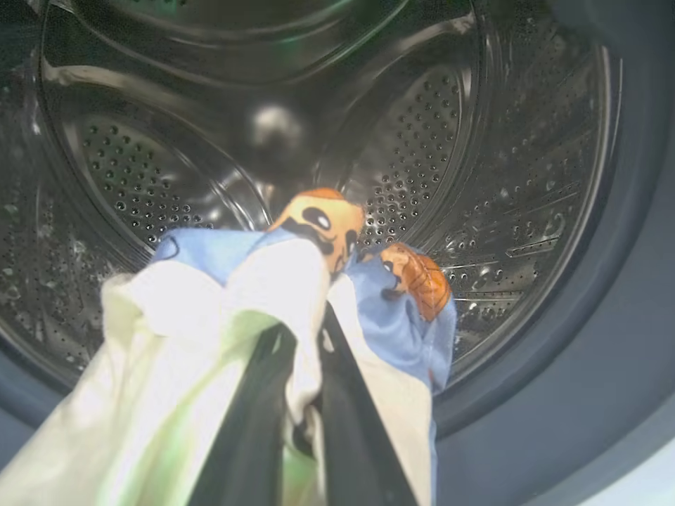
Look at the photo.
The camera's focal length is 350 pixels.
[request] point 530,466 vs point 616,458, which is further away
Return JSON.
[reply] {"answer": "point 530,466"}
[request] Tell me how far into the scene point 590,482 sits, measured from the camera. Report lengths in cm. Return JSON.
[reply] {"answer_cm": 14.0}
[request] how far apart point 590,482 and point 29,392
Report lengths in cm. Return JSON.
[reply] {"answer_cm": 26.9}
